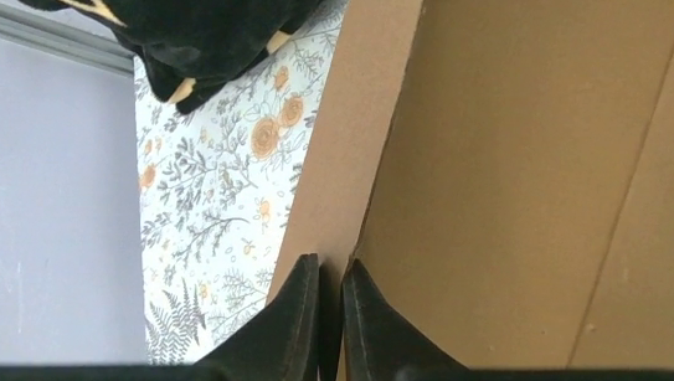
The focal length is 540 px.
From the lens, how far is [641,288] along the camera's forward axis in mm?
252

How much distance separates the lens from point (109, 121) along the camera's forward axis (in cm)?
72.1

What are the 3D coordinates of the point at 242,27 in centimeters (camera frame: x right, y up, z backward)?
(-7.4, 12.8, -42.4)

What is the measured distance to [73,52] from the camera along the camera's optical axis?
709 mm

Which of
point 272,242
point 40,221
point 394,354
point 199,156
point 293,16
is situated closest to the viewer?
point 394,354

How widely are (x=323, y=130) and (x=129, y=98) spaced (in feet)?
2.224

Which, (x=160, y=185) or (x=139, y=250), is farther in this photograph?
(x=139, y=250)

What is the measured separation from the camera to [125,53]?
0.750 meters

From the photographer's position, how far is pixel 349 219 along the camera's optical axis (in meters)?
0.138

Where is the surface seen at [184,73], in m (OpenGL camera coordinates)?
(-0.143, 0.109, -0.506)

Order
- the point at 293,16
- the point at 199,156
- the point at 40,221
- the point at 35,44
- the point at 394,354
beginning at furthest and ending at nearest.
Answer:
the point at 35,44
the point at 40,221
the point at 199,156
the point at 293,16
the point at 394,354

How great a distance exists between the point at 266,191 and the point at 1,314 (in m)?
0.319

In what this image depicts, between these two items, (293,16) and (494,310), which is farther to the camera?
(293,16)

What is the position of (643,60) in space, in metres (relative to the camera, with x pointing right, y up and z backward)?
(0.146, 0.062, -0.251)

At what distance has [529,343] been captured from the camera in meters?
0.247

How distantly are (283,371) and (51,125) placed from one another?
2.253ft

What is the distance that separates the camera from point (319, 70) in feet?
1.468

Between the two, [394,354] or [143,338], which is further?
[143,338]

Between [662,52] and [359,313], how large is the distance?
0.762ft

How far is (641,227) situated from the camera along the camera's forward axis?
10.04 inches

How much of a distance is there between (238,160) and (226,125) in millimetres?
45

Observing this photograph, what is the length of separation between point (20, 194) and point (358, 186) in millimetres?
590

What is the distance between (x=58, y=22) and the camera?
2.243ft
